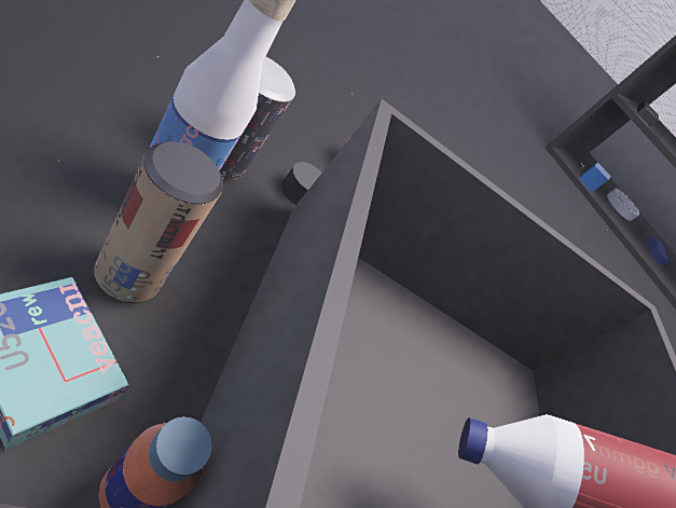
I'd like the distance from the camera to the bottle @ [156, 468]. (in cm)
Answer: The camera's distance to the bottle @ [156, 468] comes out to 25.8 centimeters.
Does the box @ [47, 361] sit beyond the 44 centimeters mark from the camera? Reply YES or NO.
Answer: NO
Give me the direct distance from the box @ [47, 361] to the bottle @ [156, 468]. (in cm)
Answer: A straight line from the box @ [47, 361] to the bottle @ [156, 468] would be 11.0 centimeters long.
